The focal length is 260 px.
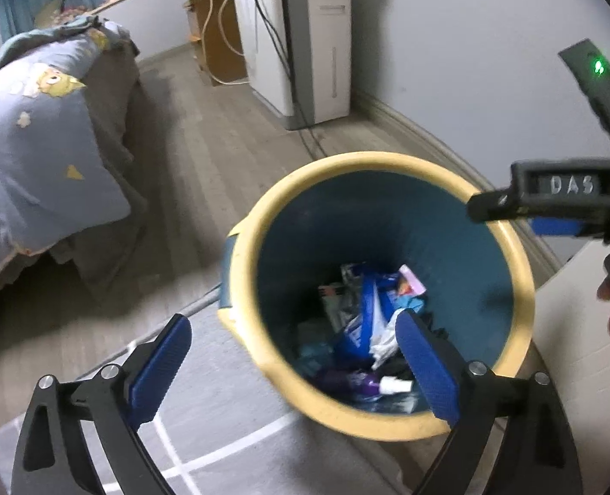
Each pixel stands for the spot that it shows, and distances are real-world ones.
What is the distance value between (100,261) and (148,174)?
14.02 inches

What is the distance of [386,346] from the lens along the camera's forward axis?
0.985 ft

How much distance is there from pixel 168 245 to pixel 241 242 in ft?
1.381

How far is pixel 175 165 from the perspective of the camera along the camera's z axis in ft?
2.306

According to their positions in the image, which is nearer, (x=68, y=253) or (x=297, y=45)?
(x=68, y=253)

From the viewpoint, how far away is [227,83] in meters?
1.071

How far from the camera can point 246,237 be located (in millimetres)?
203

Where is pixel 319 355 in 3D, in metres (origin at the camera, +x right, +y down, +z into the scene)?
(0.020, 0.143, 0.330)

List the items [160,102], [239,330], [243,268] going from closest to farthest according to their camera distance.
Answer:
[239,330], [243,268], [160,102]

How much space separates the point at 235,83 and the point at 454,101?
1.014 m

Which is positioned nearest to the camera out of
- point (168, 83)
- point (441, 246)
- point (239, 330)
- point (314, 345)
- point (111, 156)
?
point (239, 330)

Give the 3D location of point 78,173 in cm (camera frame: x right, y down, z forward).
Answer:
(-35.2, -11.3, 28.7)

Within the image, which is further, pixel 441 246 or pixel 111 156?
pixel 111 156

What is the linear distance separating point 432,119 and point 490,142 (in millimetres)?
180

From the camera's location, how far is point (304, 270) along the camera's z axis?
1.109 feet

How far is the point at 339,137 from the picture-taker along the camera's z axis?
734 millimetres

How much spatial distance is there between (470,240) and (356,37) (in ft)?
2.483

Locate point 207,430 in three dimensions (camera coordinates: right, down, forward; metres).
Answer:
(-0.069, 0.135, 0.149)

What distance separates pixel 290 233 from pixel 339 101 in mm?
687

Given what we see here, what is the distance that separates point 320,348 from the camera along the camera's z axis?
1.097 feet

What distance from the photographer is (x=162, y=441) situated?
0.141 meters

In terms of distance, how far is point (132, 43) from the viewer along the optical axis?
1093 mm

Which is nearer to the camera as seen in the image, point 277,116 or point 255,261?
point 255,261
